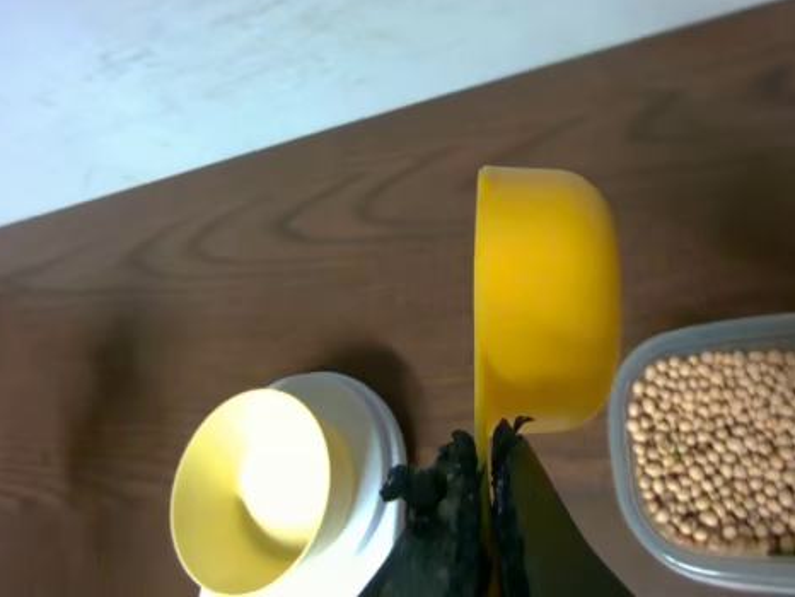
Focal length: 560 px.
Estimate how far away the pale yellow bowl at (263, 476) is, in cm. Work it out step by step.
Real size ≈ 12.1 cm
Opposite edges: (182, 565), (324, 424)
Size in pixels = sqrt((324 - 182)^2 + (565 - 424)^2) = 200 px
Depth = focal length * real size / size in pixels = 560 * 12.1 / 200 = 33.9 cm
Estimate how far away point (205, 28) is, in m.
0.45
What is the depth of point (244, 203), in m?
0.56
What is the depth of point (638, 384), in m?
0.29
